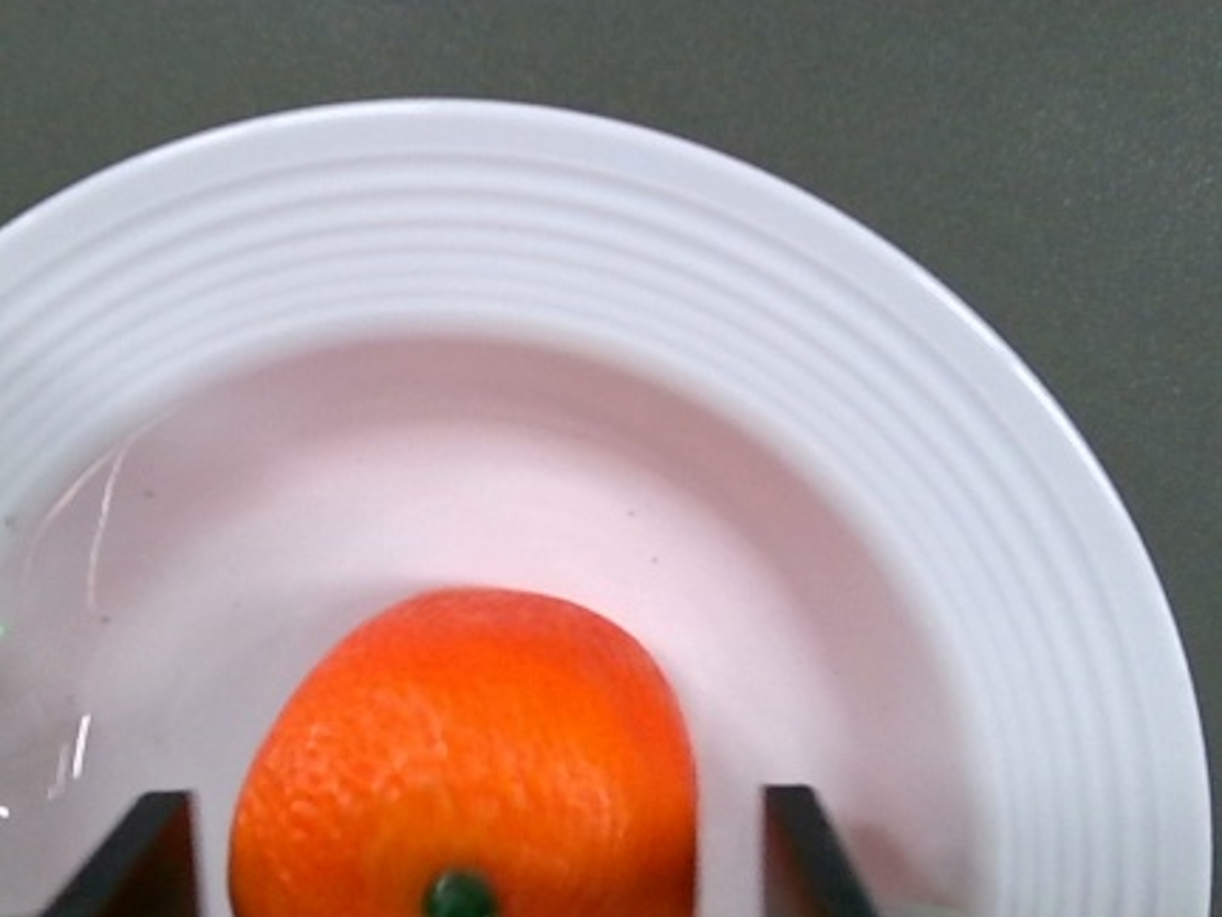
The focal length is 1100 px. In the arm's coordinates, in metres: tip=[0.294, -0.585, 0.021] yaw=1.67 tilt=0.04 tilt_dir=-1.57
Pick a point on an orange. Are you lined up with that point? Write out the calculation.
Orange: at (465, 833)
Going straight down, the gripper lands at: (483, 870)
Gap right in the picture: about 0.002 m
Gap up in the picture: about 0.021 m
Picture right, in the arm's axes = (cos(yaw), sin(yaw)) = (cos(1.67), sin(1.67)) = (-0.099, 0.995)
Picture up, in the arm's axes = (-sin(yaw), cos(yaw)) = (-0.995, -0.099)
Move = gap right * picture right + gap up * picture up = 0.002 * (-0.099, 0.995) + 0.021 * (-0.995, -0.099) = (-0.021, 0.000) m
New position = tip + move = (0.294, -0.585) + (-0.021, 0.000) = (0.273, -0.585) m
Distance to move = sqrt((-0.021)^2 + 0.000^2) = 0.021 m
Lined up (within 0.02 m)? 0.021 >= 0.02, so no
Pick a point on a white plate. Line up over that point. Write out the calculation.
White plate: at (306, 366)
Going straight down, the gripper lands at: (483, 870)
Gap right in the picture: about -0.025 m
Gap up in the picture: about 0.076 m
Picture right, in the arm's axes = (cos(yaw), sin(yaw)) = (cos(1.67), sin(1.67)) = (-0.099, 0.995)
Picture up, in the arm's axes = (-sin(yaw), cos(yaw)) = (-0.995, -0.099)
Move = gap right * picture right + gap up * picture up = -0.025 * (-0.099, 0.995) + 0.076 * (-0.995, -0.099) = (-0.073, -0.032) m
New position = tip + move = (0.294, -0.585) + (-0.073, -0.032) = (0.221, -0.617) m
Distance to move = sqrt((-0.073)^2 + (-0.032)^2) = 0.080 m
Lined up before the move (within 0.02 m)? 0.080 >= 0.02, so no
